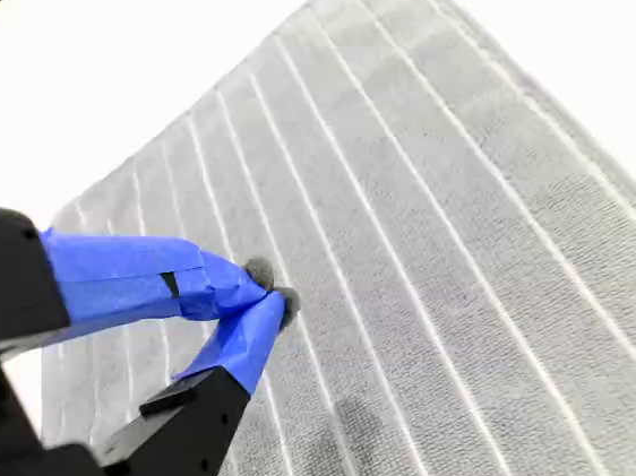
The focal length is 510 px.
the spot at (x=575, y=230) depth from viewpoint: 17.3 cm.
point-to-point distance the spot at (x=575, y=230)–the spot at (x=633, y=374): 4.9 cm.
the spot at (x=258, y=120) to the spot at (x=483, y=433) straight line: 19.0 cm.
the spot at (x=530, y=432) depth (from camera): 15.8 cm.
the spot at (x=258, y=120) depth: 27.8 cm.
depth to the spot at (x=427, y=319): 18.7 cm.
